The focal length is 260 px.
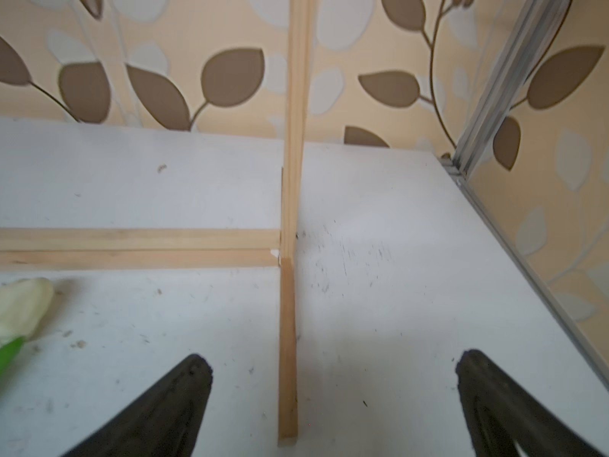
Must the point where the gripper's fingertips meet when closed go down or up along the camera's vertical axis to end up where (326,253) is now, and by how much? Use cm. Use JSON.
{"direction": "up", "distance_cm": 2.4}

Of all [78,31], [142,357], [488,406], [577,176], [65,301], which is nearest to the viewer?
[488,406]

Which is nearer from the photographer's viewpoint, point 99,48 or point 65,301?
point 65,301

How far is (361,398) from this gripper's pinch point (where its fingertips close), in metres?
0.115

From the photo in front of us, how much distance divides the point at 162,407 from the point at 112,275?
21.0cm

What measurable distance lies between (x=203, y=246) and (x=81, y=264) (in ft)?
0.331

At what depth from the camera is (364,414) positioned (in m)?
0.178

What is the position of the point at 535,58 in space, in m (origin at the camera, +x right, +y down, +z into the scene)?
(0.328, -0.225, 0.326)

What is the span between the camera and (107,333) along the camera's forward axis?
0.210 m

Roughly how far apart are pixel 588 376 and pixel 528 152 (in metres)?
0.281

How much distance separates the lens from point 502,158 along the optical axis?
15.36 inches

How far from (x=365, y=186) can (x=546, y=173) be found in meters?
0.246

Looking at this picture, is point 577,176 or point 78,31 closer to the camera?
point 577,176

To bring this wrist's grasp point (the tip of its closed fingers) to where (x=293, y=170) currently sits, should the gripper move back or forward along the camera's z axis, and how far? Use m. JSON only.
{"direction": "forward", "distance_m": 0.072}

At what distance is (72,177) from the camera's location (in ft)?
1.120

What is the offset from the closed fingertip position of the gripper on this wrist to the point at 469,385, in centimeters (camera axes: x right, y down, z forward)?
(5.0, 0.5, -0.7)

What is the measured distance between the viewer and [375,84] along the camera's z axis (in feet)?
1.257

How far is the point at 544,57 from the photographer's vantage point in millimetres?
322

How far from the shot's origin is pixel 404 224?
1.048ft

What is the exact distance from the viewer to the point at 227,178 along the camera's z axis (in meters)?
0.365

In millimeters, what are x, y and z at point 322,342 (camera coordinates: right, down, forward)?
(16, 87, 210)

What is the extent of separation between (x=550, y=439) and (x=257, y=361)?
0.177 meters

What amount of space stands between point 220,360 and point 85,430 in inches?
3.10

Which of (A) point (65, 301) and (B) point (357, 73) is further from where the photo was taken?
(B) point (357, 73)

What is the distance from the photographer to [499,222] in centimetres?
38.9

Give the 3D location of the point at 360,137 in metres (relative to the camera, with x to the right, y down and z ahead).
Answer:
(0.099, -0.149, 0.436)

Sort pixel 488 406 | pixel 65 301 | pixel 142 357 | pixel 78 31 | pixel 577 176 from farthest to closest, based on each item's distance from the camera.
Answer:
1. pixel 78 31
2. pixel 577 176
3. pixel 65 301
4. pixel 142 357
5. pixel 488 406
